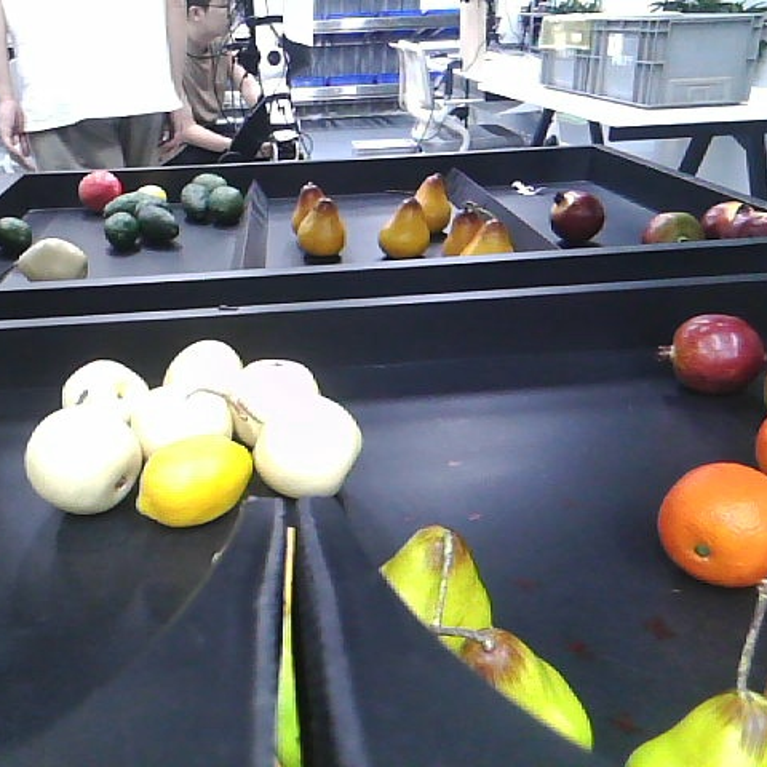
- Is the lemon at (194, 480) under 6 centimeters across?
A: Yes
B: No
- B: No
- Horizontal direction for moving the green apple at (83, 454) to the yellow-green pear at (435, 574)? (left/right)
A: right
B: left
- A: right
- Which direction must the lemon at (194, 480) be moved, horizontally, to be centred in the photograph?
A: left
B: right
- B: right
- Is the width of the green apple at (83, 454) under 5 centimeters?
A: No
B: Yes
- A: No
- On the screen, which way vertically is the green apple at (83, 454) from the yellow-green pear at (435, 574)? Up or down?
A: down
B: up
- B: up
